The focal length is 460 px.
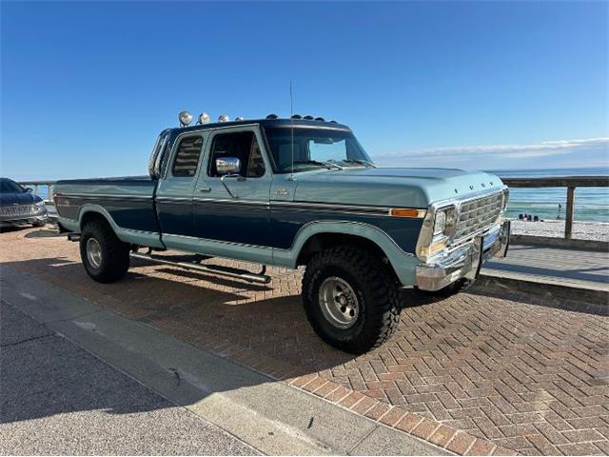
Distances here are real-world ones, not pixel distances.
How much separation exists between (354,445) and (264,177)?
8.99ft

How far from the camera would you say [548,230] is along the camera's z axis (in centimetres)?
1043

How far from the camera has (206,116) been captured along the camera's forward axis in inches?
239

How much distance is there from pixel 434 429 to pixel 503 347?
5.13ft

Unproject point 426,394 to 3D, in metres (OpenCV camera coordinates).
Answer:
(0.91, 1.24, 3.41)

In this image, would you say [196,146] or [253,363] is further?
[196,146]

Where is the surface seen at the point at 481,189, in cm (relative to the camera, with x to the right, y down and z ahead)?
(173, -38, 447)

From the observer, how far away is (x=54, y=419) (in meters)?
3.18

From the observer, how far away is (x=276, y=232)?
4.61m

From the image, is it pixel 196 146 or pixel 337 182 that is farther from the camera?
pixel 196 146

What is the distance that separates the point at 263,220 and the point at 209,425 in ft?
7.06

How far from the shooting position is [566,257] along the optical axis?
6816mm

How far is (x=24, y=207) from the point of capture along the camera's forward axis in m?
13.7

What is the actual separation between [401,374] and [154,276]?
4719mm

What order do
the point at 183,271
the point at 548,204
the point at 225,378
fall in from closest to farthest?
the point at 225,378 → the point at 183,271 → the point at 548,204

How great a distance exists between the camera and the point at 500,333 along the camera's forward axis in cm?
448

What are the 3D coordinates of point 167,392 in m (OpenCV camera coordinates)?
(-1.05, 1.27, 3.52)

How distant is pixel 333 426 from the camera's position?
9.95 ft

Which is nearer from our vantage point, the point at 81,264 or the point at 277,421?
the point at 277,421

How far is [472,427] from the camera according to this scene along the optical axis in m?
2.98

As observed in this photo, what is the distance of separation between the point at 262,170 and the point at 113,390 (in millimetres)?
2457

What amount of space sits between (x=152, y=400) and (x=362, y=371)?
1.67m

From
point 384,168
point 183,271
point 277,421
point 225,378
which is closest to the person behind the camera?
point 277,421
